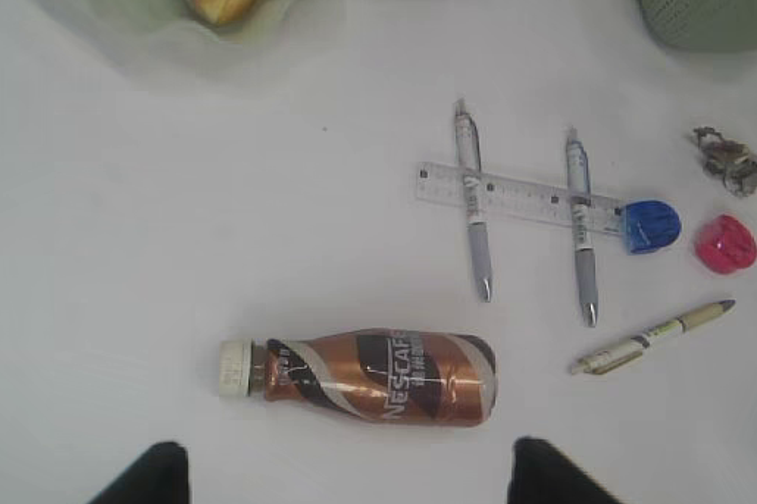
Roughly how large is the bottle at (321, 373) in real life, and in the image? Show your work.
True size ≈ 16.0 cm
Endpoints: (221, 370), (496, 380)
Size in the image = √((496 − 221)² + (380 − 370)²) = 275 px
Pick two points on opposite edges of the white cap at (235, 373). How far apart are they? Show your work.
True size ≈ 3.1 cm
Endpoints: (235, 341), (235, 396)
Size in the image = 396 − 341 = 55 px
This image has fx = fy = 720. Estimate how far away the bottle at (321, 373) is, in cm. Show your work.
Distance from the camera = focal length × true size / size in the image = 720 × 16.0 / 275 = 41.9 cm
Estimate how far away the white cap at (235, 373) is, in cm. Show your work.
Distance from the camera = focal length × true size / size in the image = 720 × 3.1 / 55 = 40.6 cm
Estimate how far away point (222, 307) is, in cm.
45.4
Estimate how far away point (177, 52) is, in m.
0.485
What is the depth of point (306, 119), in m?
0.496
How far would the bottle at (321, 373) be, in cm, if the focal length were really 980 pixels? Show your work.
Distance from the camera = focal length × true size / size in the image = 980 × 16.0 / 275 = 57.0 cm
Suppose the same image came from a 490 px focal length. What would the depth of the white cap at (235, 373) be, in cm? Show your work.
Distance from the camera = focal length × true size / size in the image = 490 × 3.1 / 55 = 27.6 cm
